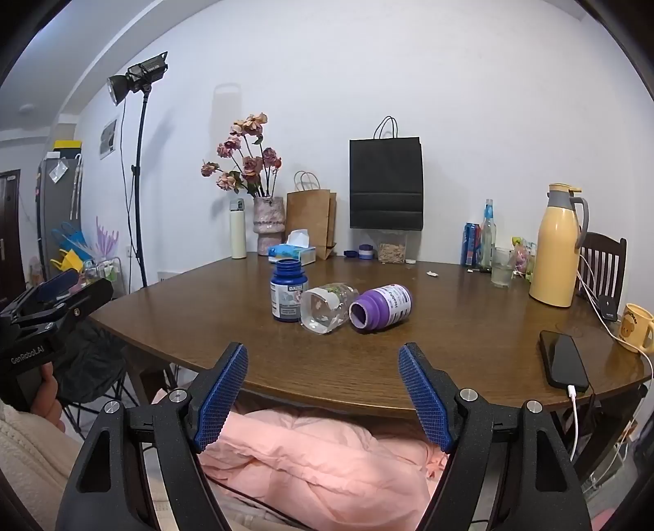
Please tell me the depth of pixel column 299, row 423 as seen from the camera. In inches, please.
10.5 inches
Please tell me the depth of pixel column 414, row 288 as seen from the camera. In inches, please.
23.4 inches
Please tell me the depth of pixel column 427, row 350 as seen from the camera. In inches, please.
12.7 inches
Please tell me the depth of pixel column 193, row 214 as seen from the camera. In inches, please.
46.9 inches
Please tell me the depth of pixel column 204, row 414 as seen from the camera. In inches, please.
2.6 inches
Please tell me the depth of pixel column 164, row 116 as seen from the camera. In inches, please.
43.1 inches
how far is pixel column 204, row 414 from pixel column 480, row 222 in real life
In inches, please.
40.5 inches
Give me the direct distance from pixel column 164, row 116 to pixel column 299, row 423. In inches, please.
68.3 inches
